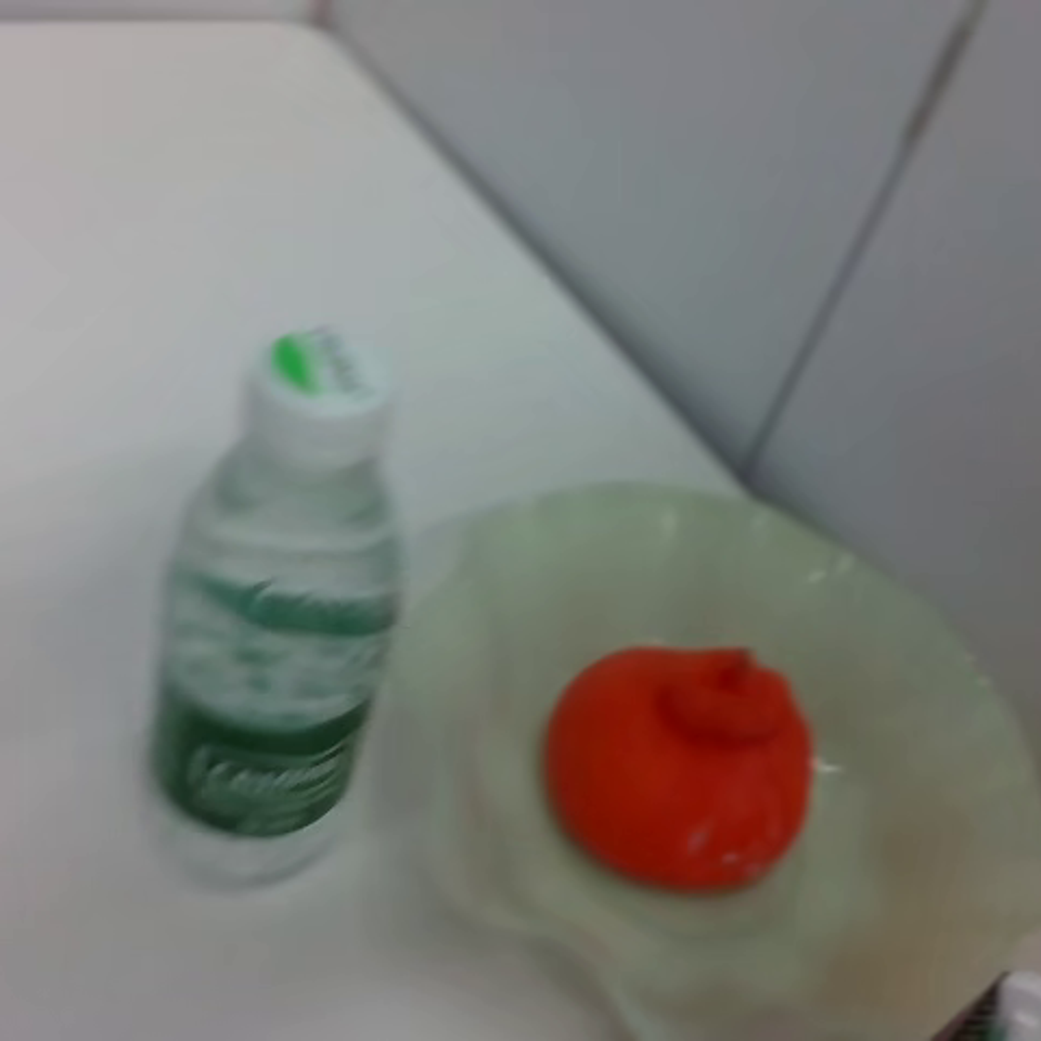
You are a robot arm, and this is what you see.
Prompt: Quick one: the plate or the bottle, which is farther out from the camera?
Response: the plate

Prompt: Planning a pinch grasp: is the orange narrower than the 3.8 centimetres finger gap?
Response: no

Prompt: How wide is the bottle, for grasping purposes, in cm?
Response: approximately 5.7 centimetres

